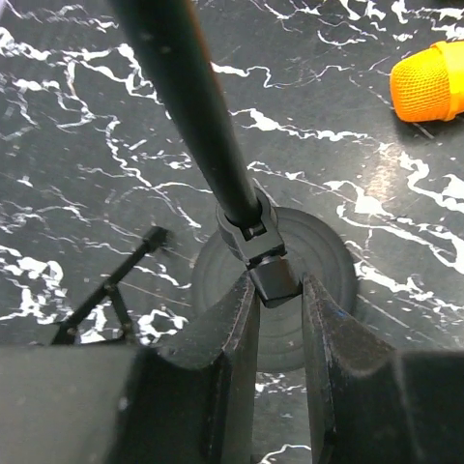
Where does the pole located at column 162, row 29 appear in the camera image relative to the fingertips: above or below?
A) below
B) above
B

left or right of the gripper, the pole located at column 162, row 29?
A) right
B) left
B

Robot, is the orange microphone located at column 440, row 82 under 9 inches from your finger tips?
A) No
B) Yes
B

